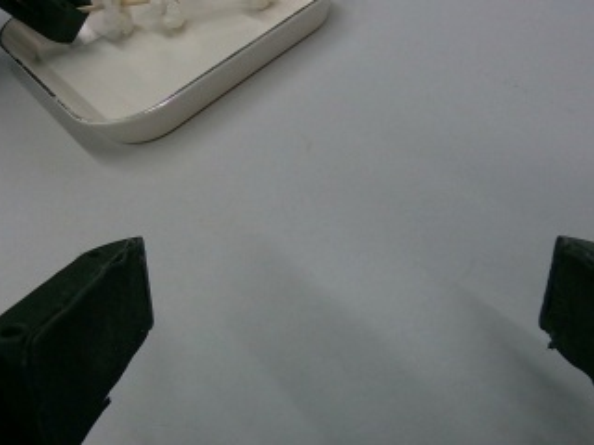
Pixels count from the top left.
is the tray at (195, 84) closer than 30 centimetres to the camera
Return JSON. -> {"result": true}
i need the depth for point (90, 355)
(Unit: centimetres) A rough figure will do. Return JSON. -> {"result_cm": 7}
From the camera, how far is point (21, 149), in centimetres? A rough figure will do. Return JSON. -> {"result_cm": 19}
How far apart, point to point, are point (21, 149) and the tray at (195, 84), in centimetres? A rough figure will do. Return JSON. -> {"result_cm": 9}
Measured from the camera, is point (541, 384) farther than point (578, 134)? Return JSON. -> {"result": false}
If I'm looking through this camera, how far away is point (49, 249), in centimetres? A rough figure will do. Return JSON. -> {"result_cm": 15}
Quick one: depth of point (325, 156), in centimetres? A rough figure will do. Return JSON. -> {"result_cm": 16}
What is the distance between the camera and point (387, 262), in centimetres? A rough figure will do. Return JSON. -> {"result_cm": 13}
